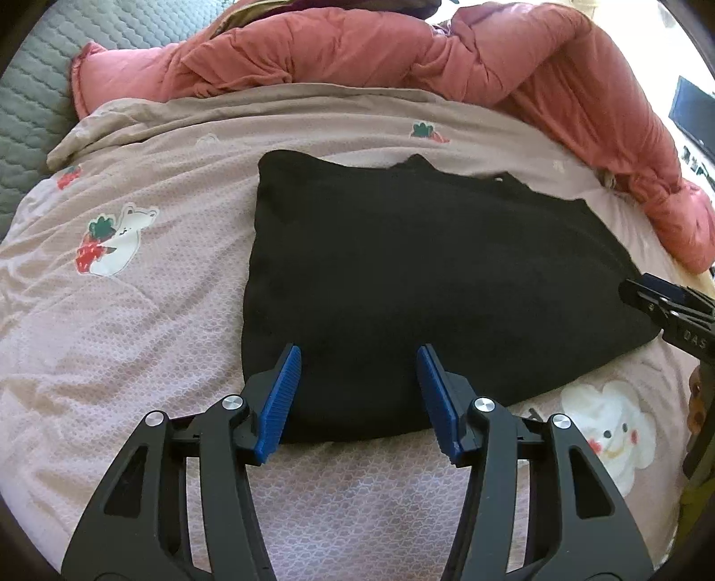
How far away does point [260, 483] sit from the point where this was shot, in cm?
9.1
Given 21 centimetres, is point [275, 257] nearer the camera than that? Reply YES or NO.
YES.
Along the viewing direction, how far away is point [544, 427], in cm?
6.3
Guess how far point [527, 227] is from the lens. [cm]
21.0
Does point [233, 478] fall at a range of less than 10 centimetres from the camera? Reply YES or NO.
YES.
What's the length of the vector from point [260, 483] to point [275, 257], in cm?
12.3
